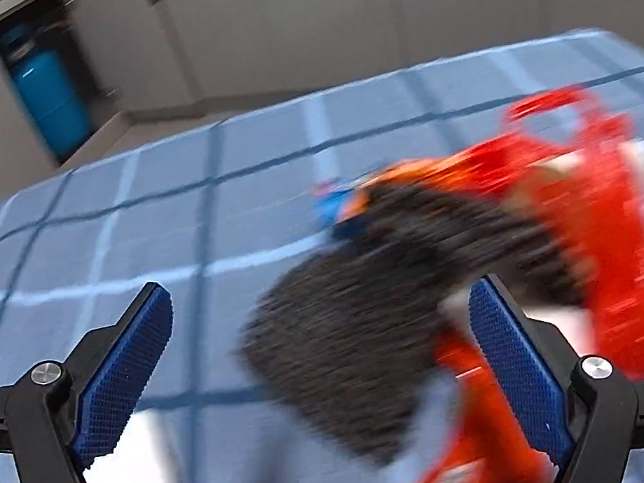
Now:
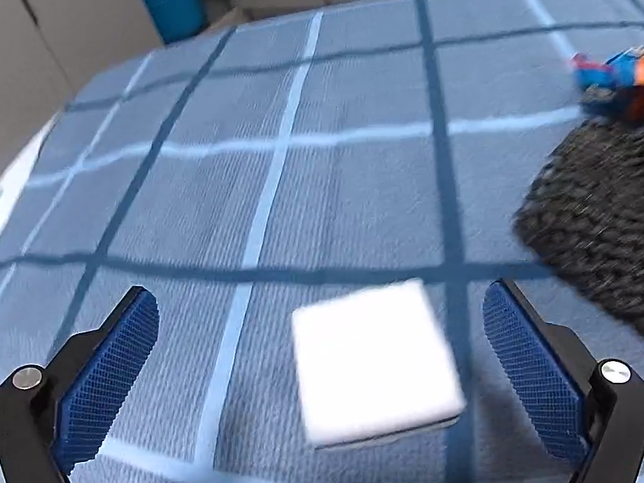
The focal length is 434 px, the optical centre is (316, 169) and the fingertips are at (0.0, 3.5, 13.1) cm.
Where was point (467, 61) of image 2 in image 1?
[240, 195]
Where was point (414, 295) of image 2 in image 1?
[143, 424]
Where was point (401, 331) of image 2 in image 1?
[130, 450]
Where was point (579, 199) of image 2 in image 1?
[288, 333]
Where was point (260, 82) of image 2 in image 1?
[84, 228]
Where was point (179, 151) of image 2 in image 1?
[24, 297]
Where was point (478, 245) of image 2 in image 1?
[214, 375]
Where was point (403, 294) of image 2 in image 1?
[134, 422]
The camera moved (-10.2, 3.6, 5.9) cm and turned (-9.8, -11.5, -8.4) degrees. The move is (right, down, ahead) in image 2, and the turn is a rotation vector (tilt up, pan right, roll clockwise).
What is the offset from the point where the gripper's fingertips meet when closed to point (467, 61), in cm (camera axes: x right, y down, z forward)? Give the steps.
Match in image 1: (240, 195)
Lens distortion: too large to triangulate
Depth: about 30.3 cm
Right of the camera: about 11.3 cm
Down from the camera: about -8.0 cm
Offset = (right, down, depth) - fingertips = (11.3, -8.0, 30.3) - (0.0, 3.5, 13.1) = (11.3, -11.5, 17.2) cm
Between the fingers? no
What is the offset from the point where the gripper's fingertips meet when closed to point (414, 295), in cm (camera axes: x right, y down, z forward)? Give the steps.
Match in image 1: (143, 424)
Lens distortion: too large to triangulate
Depth: about 16.0 cm
Right of the camera: about 3.8 cm
Down from the camera: about 4.9 cm
Offset = (right, down, depth) - fingertips = (3.8, 4.9, 16.0) - (0.0, 3.5, 13.1) = (3.8, 1.4, 2.9) cm
Between the fingers? no
